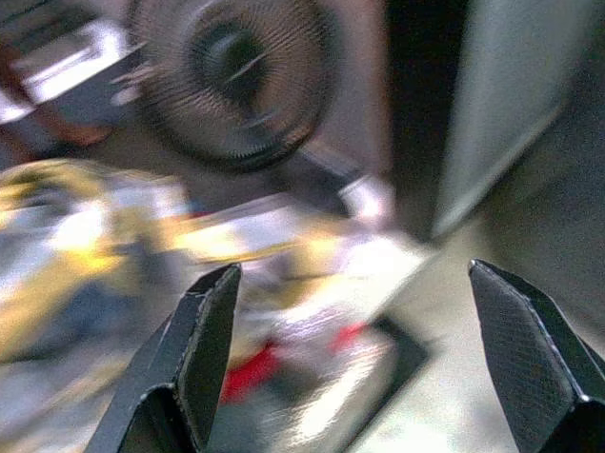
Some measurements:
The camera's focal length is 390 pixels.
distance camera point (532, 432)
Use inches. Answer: Looks like 3.0 in.
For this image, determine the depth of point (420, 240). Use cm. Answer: Around 84.0 cm.
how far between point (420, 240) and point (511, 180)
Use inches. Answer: Roughly 8.9 in.
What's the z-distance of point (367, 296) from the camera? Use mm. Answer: Somewhere near 869 mm.
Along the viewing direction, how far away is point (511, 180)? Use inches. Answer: Point (511, 180) sits about 32.1 in away.
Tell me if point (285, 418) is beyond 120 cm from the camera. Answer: No.
